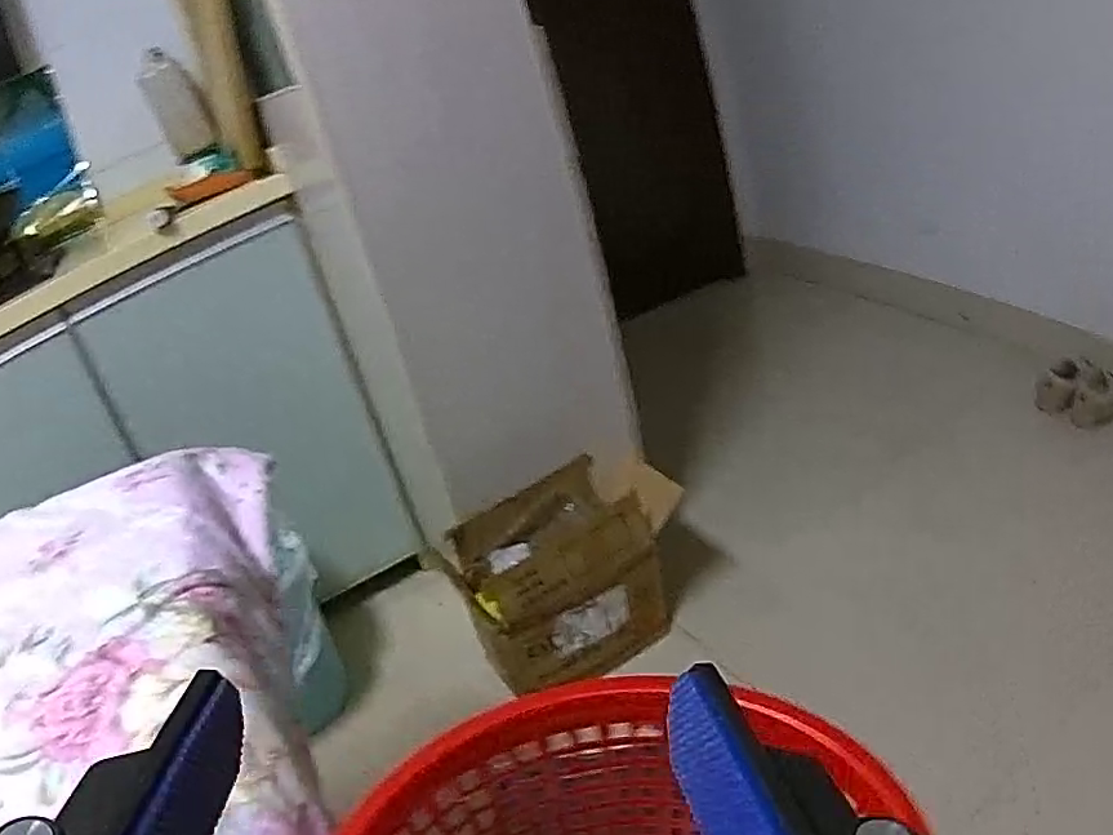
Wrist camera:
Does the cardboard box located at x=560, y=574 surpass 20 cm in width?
Yes
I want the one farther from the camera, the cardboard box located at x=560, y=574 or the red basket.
The cardboard box
